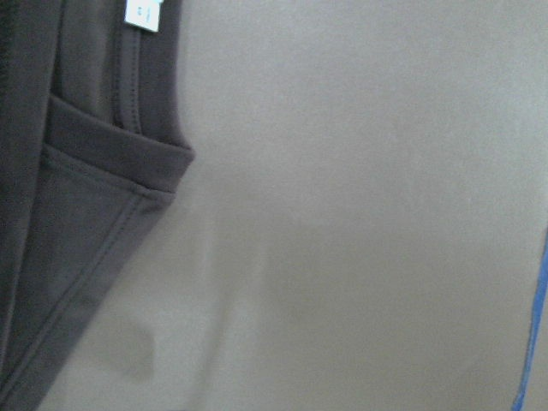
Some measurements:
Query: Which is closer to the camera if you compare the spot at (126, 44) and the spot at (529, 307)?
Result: The spot at (126, 44).
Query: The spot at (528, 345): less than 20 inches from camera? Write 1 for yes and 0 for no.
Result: 1
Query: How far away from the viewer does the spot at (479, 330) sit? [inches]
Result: 9.1 inches.
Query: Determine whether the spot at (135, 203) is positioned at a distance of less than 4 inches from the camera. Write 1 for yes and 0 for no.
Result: 0
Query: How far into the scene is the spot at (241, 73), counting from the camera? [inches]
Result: 6.7 inches.
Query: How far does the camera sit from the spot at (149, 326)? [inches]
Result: 6.5 inches.
